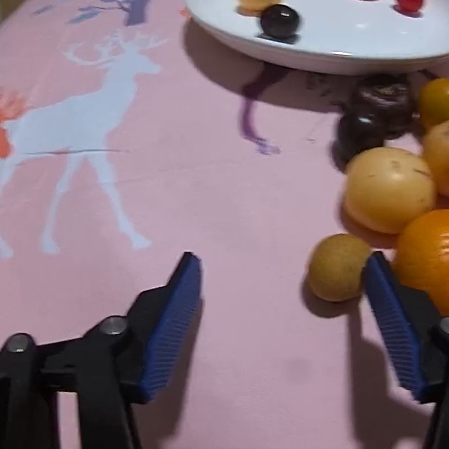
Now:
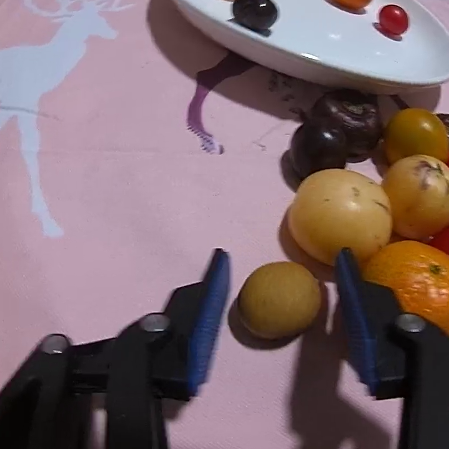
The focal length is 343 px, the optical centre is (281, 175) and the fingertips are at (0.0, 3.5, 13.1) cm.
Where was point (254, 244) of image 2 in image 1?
[316, 223]
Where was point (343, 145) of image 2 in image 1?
[380, 126]
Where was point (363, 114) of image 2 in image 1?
[395, 93]
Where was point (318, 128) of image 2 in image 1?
[356, 115]
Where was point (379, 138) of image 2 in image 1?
[413, 112]
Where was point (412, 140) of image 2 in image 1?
[440, 108]
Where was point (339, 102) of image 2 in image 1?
[371, 87]
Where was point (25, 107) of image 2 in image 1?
[94, 147]
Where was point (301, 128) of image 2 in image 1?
[343, 117]
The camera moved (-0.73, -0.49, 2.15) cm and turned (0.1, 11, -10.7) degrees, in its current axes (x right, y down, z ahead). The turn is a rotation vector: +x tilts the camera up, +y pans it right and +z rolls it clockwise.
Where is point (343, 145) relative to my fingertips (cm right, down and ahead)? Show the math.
In image 1: (380, 126)
Lens distortion: too large to triangulate
Estimated depth ≈ 15.6 cm
Right of the camera = (x - centre x) * depth / focal length = (343 - 281) * 15.6 / 343 = 2.8 cm
Down from the camera = (y - centre y) * depth / focal length = (145 - 175) * 15.6 / 343 = -1.4 cm
From the fingertips = (right, down, depth) - fingertips = (2.8, -1.4, 15.6) - (0.0, 3.5, 13.1) = (2.8, -4.9, 2.5) cm
Between the fingers? no
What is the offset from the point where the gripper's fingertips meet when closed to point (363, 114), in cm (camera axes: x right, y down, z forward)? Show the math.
In image 1: (395, 93)
Lens distortion: too large to triangulate
Estimated depth ≈ 18.4 cm
Right of the camera ≈ 4.5 cm
Down from the camera ≈ -3.4 cm
From the fingertips = (right, down, depth) - fingertips = (4.5, -3.4, 18.4) - (0.0, 3.5, 13.1) = (4.5, -6.9, 5.3) cm
Between the fingers? no
